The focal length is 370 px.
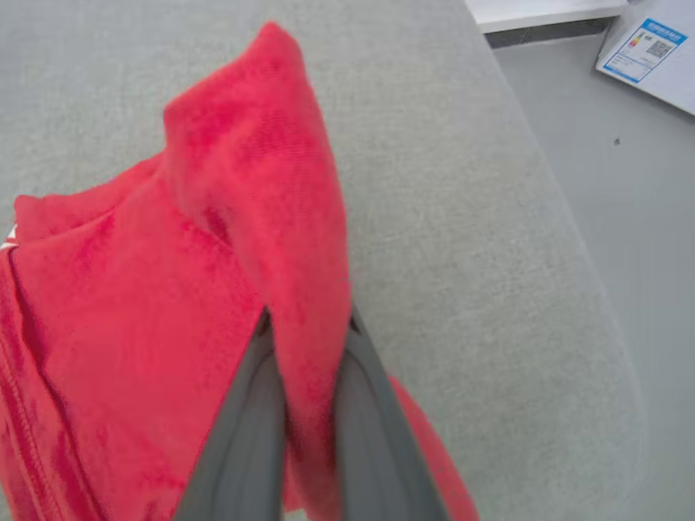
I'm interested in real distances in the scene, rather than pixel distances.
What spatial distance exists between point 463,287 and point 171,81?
0.217 m

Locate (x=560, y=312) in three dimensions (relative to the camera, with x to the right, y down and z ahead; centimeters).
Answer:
(11.5, 2.8, 21.1)

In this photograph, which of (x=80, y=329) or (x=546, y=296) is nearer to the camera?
(x=80, y=329)

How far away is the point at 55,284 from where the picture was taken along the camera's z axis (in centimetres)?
17.0

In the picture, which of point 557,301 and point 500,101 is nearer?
point 557,301

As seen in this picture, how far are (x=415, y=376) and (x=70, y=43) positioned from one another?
306mm

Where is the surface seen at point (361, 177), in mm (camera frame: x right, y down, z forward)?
(7, -49, 216)

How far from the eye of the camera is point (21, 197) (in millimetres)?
178

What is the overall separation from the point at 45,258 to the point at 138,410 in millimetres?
92

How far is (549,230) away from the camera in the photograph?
224mm

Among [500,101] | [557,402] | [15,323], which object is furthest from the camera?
[500,101]

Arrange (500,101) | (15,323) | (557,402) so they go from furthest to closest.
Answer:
(500,101), (557,402), (15,323)

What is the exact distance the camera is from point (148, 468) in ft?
0.525

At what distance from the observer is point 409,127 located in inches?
9.17

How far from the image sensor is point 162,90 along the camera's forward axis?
215 millimetres

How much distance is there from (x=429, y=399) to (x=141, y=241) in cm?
16.8

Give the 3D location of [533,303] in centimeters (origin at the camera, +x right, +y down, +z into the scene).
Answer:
(10.1, 2.3, 21.2)

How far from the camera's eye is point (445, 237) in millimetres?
217

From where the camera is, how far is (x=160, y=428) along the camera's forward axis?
0.164 m

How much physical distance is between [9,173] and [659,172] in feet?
2.871

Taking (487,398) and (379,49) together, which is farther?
(379,49)

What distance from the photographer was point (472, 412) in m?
0.192

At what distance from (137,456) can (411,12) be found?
0.334 meters
